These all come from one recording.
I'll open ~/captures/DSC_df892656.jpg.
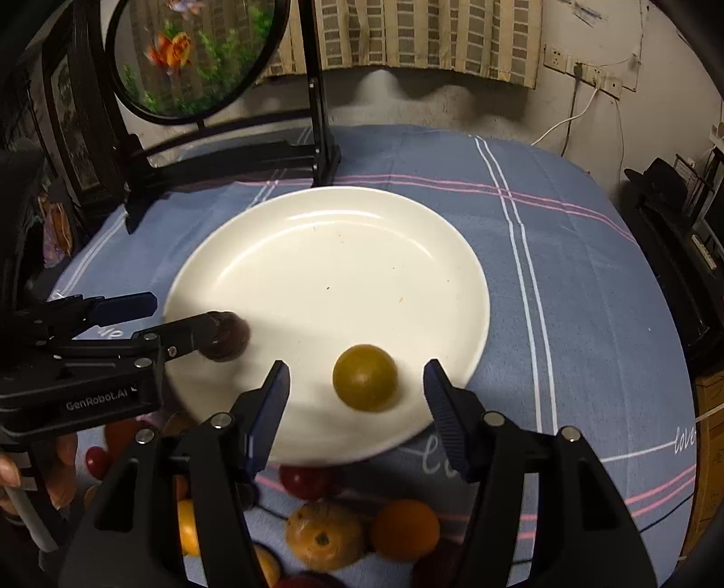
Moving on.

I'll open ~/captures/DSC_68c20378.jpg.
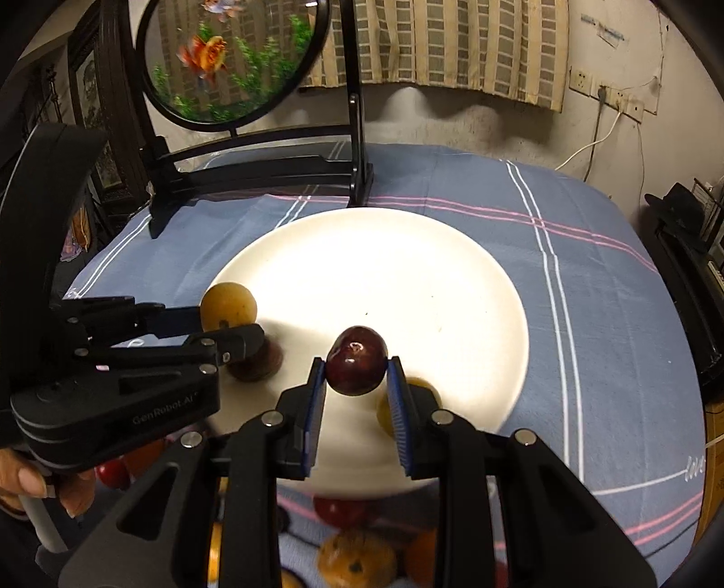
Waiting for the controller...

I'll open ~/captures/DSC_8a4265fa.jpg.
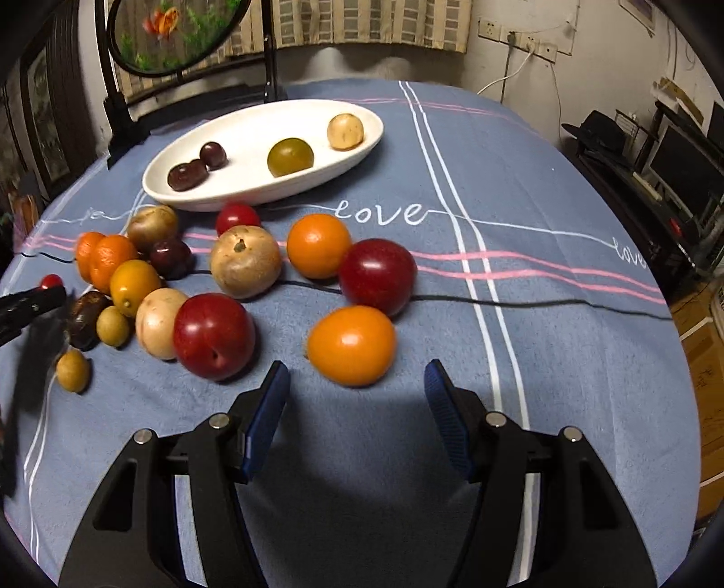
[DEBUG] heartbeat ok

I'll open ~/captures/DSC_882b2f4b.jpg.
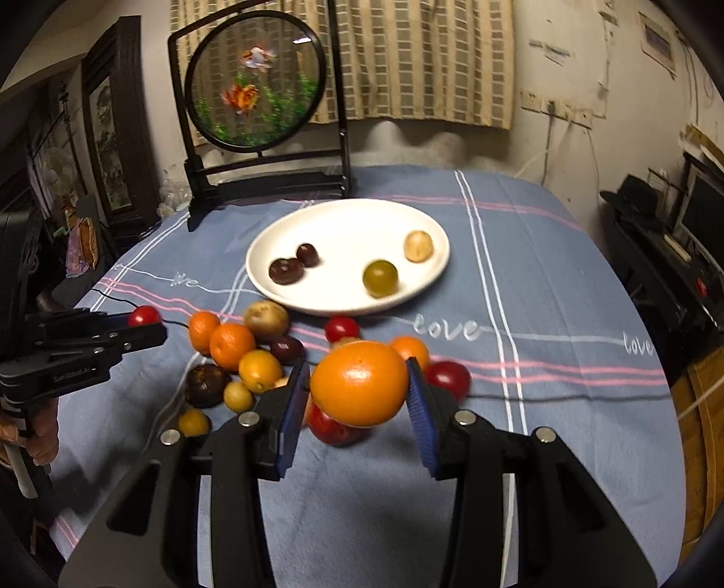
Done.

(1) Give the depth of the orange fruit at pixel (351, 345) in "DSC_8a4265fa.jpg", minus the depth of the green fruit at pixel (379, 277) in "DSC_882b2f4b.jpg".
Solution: -17.2 cm.
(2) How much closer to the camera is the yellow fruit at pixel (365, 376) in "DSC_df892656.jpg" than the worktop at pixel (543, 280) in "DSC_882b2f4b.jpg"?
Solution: 14.3 cm.
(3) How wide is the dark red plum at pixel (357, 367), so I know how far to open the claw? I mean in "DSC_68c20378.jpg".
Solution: Roughly 2.5 cm.
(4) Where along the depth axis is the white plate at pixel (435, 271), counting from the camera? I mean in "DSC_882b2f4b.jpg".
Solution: Roughly 28.1 cm.
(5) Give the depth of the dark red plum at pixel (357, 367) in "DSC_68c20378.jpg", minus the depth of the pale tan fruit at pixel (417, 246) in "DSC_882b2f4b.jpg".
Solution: -21.9 cm.
